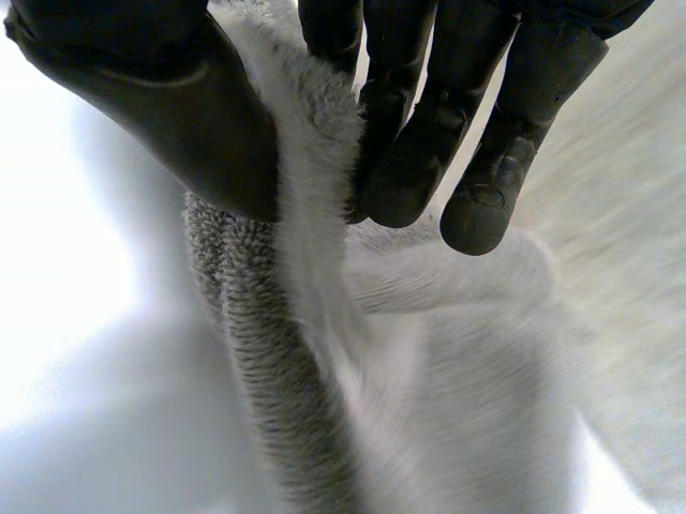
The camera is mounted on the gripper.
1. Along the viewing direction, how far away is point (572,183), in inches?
22.8 inches
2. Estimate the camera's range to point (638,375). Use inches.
20.8 inches
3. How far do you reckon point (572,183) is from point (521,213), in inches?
3.0 inches
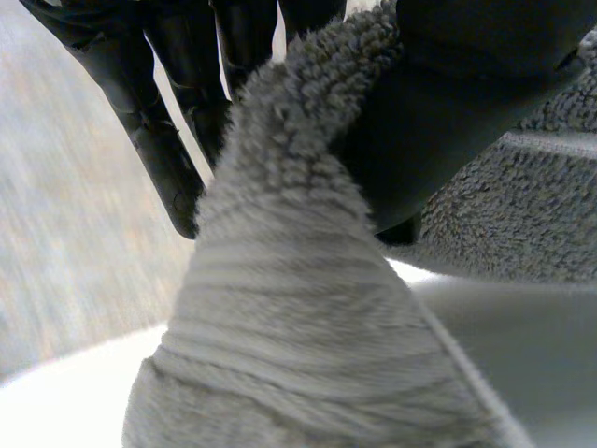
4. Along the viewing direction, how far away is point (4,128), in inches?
20.9 inches
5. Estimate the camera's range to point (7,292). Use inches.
21.3 inches
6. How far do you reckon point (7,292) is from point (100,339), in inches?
5.9 inches
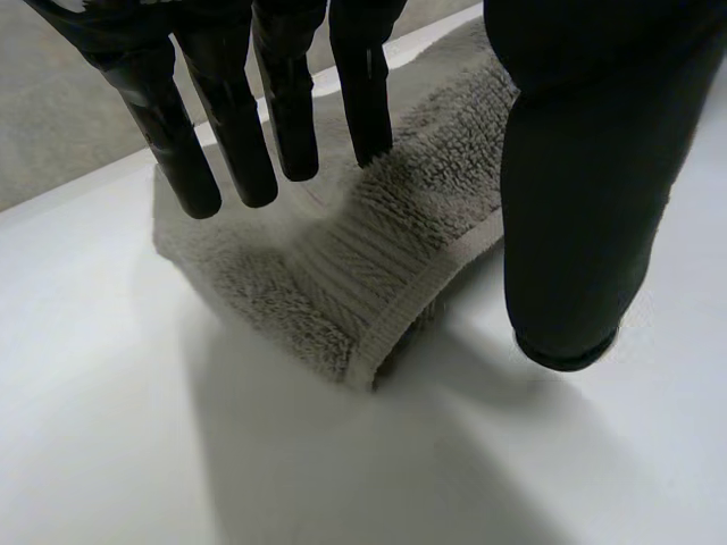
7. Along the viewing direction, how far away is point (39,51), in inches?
21.9 inches
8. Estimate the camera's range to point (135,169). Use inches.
23.7 inches
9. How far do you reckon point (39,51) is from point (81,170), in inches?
5.9 inches
